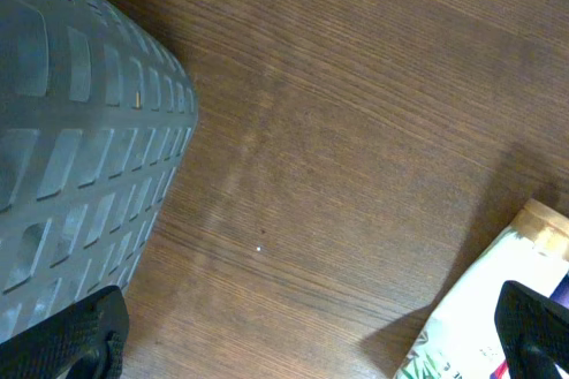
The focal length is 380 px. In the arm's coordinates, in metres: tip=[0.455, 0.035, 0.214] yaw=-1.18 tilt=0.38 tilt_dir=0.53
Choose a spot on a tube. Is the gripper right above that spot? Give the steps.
Tube: pixel (492, 278)
Spot straight below the gripper: (327, 191)
Gap right in the picture ≈ 0.127 m
Gap up in the picture ≈ -0.061 m
Picture right, in the arm's axes = (cos(yaw), sin(yaw)) = (cos(-1.18), sin(-1.18)) = (0.381, -0.925)
Picture up, in the arm's axes = (-sin(yaw), cos(yaw)) = (0.925, 0.381)
Move = gap right × picture right + gap up × picture up = 0.127 × (0.381, -0.925) + (-0.061) × (0.925, 0.381) = (-0.008, -0.141) m
New position = tip + move = (0.455, 0.035) + (-0.008, -0.141) = (0.447, -0.106) m
Distance to move = √((-0.008)² + (-0.141)²) = 0.141 m
Lined up (within 0.02 m)? 0.141 ≥ 0.02, so no
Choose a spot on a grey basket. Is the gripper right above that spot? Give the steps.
Grey basket: pixel (48, 136)
Spot straight below the gripper: (327, 191)
Gap right in the picture ≈ -0.085 m
Gap up in the picture ≈ 0.043 m
Picture right, in the arm's axes = (cos(yaw), sin(yaw)) = (cos(-1.18), sin(-1.18)) = (0.381, -0.925)
Picture up, in the arm's axes = (-sin(yaw), cos(yaw)) = (0.925, 0.381)
Move = gap right × picture right + gap up × picture up = -0.085 × (0.381, -0.925) + 0.043 × (0.925, 0.381) = (0.007, 0.095) m
New position = tip + move = (0.455, 0.035) + (0.007, 0.095) = (0.462, 0.130) m
Distance to move = √(0.007² + 0.095²) = 0.095 m
Lined up (within 0.02 m)? 0.095 ≥ 0.02, so no
